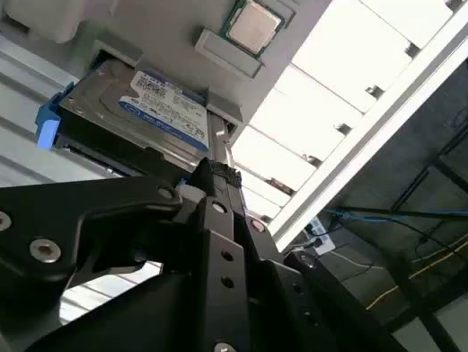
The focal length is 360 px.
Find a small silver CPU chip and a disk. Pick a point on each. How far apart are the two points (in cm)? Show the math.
Small silver CPU chip: pixel (254, 27), depth ≈ 27.0 cm
Disk: pixel (143, 107), depth ≈ 21.3 cm
Difference in the image plane ≈ 10.9 cm
Depth difference = 27.0 − 21.3 = 5.7 cm
Distance = √(difference in the image plane² + depth difference²) = √(10.9² + 5.7²) = 12.3 cm
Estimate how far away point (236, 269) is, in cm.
9.2
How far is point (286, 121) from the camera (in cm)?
32.9
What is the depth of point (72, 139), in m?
0.17
